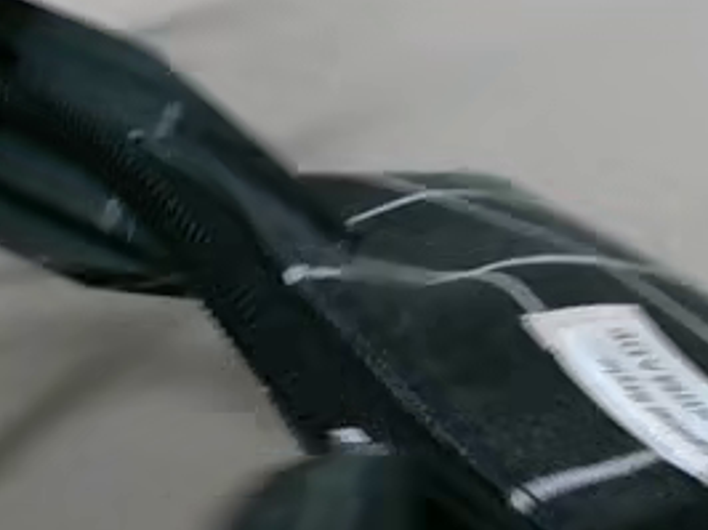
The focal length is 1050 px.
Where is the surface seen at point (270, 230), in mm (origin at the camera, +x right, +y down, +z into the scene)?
(-10, -4, 128)

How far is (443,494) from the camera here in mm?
91

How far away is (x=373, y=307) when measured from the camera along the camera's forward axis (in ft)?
0.385

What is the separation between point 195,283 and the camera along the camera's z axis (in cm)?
13.3

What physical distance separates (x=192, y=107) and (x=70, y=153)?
2.1 centimetres

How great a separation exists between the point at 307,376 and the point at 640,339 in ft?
0.123

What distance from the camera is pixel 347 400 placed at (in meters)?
0.113

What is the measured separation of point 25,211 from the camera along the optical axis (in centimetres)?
16.7

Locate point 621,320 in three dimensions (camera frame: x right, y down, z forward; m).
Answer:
(0.031, 0.006, 0.118)

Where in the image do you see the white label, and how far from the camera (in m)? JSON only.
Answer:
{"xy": [666, 390], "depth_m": 0.103}

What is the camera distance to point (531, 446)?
0.094 meters

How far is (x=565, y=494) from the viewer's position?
0.090m

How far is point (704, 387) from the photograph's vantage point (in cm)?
10.4

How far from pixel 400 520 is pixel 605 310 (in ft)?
0.155
